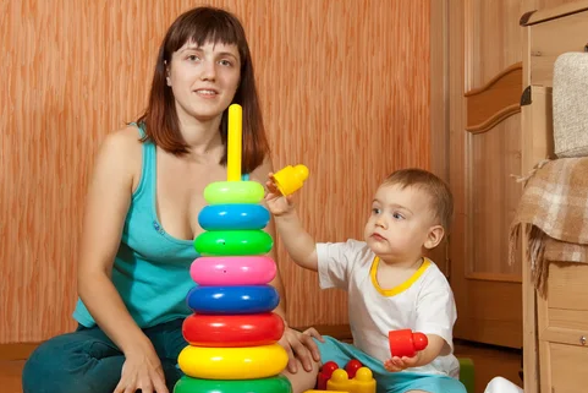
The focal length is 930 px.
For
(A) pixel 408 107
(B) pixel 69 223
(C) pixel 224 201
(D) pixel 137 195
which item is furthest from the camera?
(A) pixel 408 107

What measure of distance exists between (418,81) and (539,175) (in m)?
1.63

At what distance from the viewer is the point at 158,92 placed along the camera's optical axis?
183 cm

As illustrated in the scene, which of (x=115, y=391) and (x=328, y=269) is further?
(x=328, y=269)

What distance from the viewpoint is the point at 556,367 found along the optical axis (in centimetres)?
146

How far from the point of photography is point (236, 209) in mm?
1379

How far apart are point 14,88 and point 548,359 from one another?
165 cm

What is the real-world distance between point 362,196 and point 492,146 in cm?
45

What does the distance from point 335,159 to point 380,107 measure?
24 centimetres

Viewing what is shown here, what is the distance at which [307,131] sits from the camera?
9.45ft

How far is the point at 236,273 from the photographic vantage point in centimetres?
137

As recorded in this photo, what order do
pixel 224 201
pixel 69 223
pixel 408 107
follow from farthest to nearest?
pixel 408 107 > pixel 69 223 > pixel 224 201

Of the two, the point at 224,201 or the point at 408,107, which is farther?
the point at 408,107

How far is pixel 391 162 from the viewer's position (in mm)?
2994

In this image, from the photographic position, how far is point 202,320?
137 centimetres

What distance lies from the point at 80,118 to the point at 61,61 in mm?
161

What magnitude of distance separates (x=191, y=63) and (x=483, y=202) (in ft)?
4.24

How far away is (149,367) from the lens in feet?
5.12

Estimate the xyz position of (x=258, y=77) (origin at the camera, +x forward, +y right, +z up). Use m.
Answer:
(2.82, -0.11, 0.36)

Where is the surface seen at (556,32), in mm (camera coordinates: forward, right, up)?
(1638, 465, 290)

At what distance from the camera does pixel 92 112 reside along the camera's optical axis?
2.59 m

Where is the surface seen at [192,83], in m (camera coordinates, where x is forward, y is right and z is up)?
(1.75, -0.19, 0.21)
